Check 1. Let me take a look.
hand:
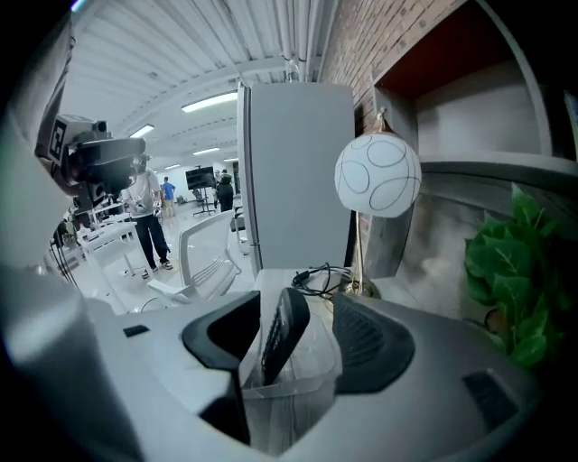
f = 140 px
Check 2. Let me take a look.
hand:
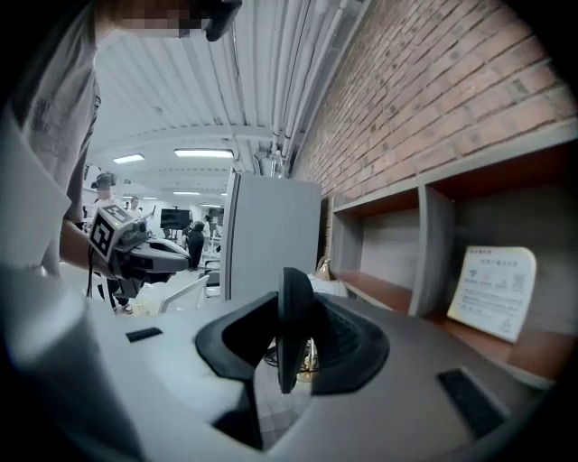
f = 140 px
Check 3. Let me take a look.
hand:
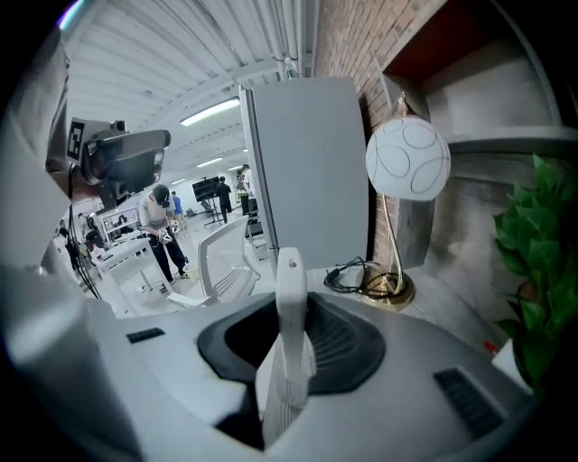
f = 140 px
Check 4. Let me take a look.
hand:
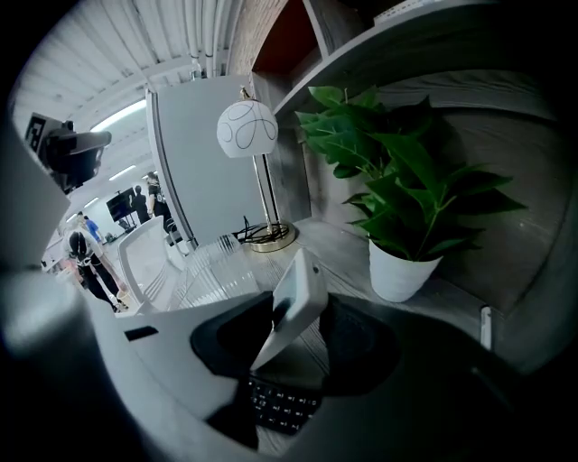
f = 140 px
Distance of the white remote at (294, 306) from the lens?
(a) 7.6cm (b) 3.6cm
a
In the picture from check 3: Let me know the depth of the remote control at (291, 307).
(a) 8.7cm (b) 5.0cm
a
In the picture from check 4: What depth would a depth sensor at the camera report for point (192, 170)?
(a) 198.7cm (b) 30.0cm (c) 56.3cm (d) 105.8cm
c
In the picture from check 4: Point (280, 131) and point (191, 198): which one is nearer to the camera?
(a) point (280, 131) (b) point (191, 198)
a
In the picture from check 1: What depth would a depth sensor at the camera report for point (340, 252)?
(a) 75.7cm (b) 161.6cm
a
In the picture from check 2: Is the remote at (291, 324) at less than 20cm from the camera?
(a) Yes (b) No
a
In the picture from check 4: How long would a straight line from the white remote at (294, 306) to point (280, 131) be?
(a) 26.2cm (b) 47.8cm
b
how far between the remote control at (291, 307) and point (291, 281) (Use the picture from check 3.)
1.9cm.
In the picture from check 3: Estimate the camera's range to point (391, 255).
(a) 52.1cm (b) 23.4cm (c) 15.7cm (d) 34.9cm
d
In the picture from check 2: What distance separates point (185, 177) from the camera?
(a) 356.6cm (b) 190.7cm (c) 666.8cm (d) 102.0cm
a
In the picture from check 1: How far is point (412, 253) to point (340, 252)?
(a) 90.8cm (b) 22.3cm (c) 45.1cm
c
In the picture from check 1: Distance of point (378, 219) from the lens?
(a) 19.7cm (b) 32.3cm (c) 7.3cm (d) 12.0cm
b
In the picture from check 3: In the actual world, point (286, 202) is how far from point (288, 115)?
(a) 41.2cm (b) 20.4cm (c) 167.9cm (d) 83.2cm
a
